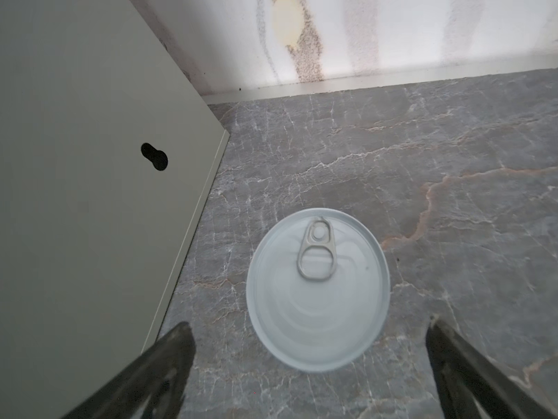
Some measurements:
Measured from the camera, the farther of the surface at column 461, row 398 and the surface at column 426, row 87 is the surface at column 426, row 87.
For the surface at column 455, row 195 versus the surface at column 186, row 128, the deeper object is the surface at column 186, row 128.
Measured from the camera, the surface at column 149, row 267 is 0.20 m away.
